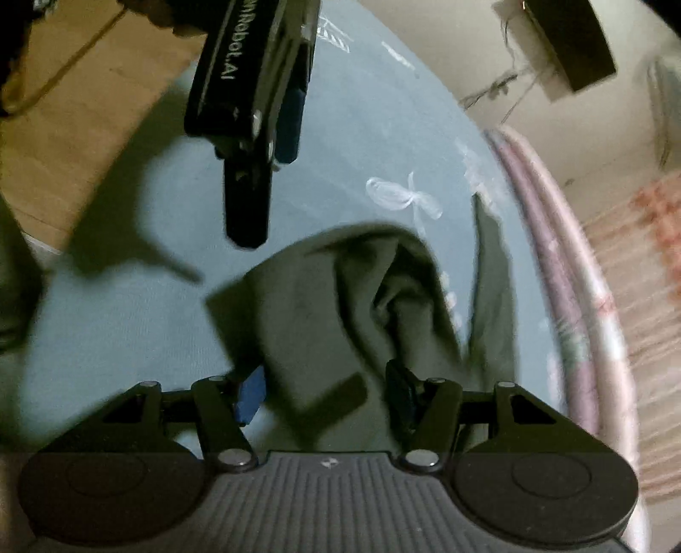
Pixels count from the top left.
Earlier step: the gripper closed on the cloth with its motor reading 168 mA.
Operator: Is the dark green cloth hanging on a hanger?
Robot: No, it's lying on the blue sheet.
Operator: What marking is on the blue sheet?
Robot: White floral-like line drawings
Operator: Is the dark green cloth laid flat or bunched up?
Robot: The dark green cloth is partly bunched up, with folds in it.
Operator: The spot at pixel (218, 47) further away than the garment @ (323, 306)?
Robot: No
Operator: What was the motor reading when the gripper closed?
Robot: 168 mA
